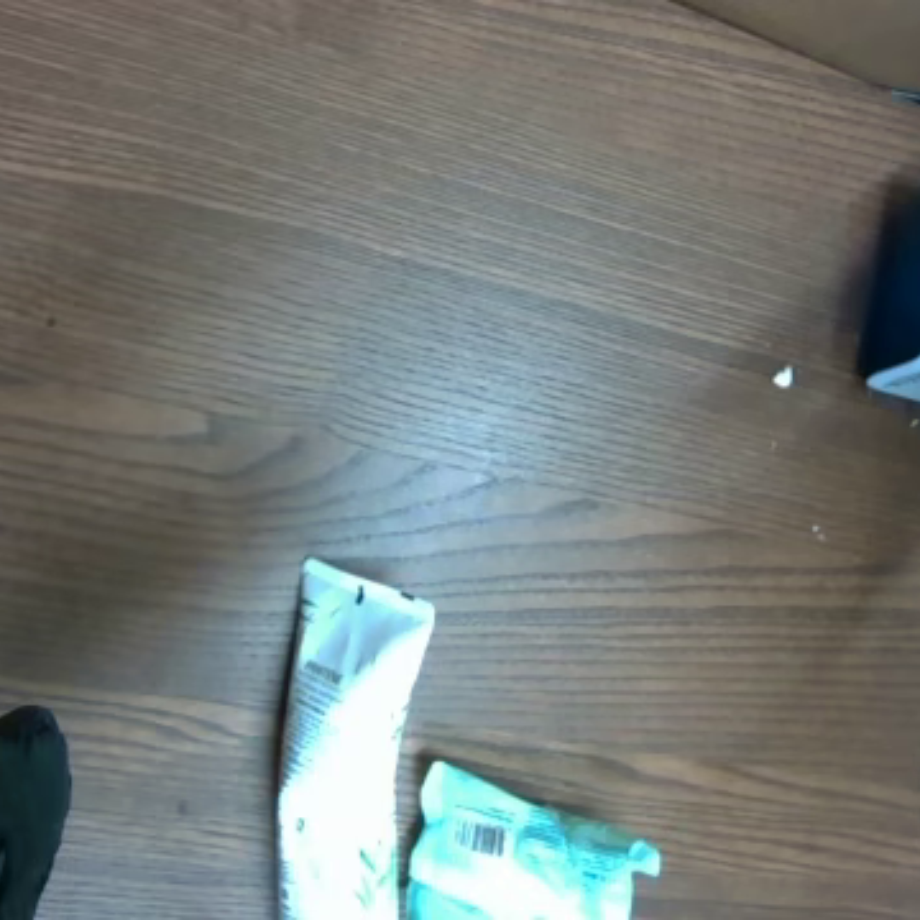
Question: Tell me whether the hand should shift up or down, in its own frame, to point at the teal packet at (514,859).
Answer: Down.

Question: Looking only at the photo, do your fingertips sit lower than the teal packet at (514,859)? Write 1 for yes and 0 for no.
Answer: 0.

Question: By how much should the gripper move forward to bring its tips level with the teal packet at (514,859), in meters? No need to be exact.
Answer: 0.18 m.

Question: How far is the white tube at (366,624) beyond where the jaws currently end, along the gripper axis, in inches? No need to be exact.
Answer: 8 in.

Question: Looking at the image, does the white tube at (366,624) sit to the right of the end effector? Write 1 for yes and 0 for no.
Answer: 0

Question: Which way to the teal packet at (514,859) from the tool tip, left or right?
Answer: Right.

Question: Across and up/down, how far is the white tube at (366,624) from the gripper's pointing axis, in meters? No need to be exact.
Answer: 0.05 m left, 0.13 m down.

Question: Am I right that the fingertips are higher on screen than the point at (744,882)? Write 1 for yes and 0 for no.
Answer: 1.

